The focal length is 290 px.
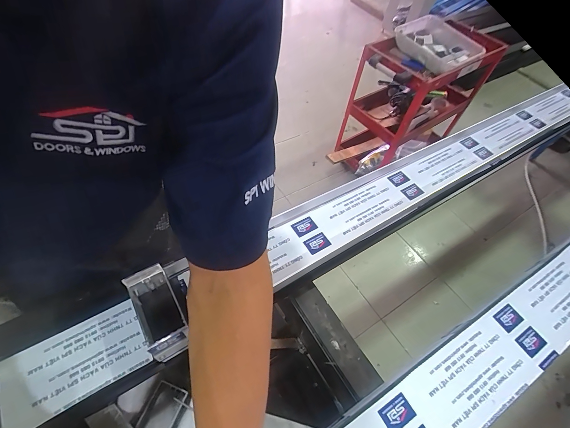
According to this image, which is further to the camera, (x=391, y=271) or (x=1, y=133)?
(x=391, y=271)

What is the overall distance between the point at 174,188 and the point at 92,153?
0.201 ft

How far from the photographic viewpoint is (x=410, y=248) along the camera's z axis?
5.005 ft

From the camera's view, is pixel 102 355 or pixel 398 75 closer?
pixel 102 355

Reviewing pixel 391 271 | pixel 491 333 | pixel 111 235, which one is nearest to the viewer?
pixel 111 235

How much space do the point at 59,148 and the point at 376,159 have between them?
1616mm

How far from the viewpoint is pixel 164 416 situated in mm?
495

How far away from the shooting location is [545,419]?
1.139 meters

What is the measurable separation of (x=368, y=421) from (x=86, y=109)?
44.5cm

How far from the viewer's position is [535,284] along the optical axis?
0.495 m

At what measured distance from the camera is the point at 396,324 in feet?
4.235

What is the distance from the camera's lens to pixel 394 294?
140.2 cm

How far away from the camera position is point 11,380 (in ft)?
1.197

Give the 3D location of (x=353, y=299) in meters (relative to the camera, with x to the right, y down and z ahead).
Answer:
(0.327, 0.410, 1.384)

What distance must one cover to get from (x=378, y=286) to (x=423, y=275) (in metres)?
0.251

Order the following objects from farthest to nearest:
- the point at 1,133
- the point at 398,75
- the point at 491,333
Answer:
1. the point at 398,75
2. the point at 491,333
3. the point at 1,133

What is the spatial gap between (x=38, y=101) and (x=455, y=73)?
1.672 metres

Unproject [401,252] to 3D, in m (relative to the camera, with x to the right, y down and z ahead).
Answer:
(0.622, 0.206, 1.541)

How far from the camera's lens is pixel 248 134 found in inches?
8.58

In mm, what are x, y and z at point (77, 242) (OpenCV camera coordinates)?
(-236, 33, 328)

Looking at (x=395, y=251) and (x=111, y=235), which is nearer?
(x=111, y=235)

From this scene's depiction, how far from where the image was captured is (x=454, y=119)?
181.5 cm

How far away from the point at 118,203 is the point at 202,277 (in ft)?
0.379
